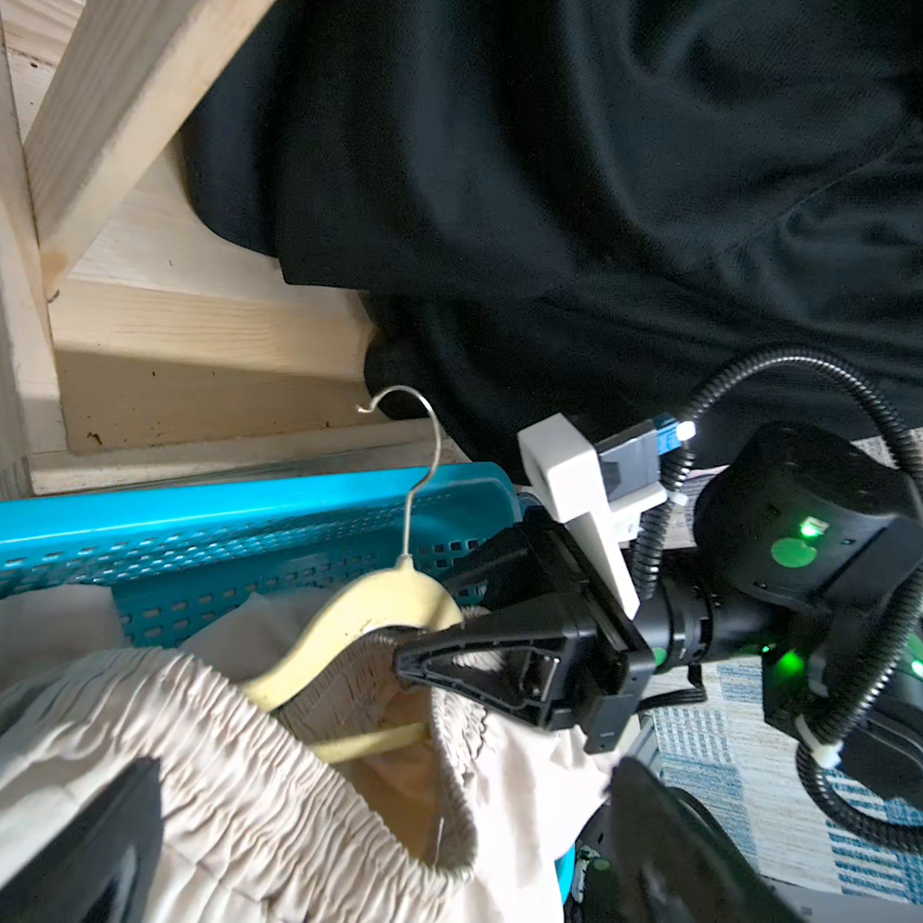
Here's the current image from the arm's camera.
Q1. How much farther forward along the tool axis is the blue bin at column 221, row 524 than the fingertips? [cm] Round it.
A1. Approximately 10 centimeters

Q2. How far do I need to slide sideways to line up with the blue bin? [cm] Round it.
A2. Left 7 centimeters

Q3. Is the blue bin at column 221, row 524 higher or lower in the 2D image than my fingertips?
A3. Higher

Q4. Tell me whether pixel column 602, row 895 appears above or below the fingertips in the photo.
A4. Below

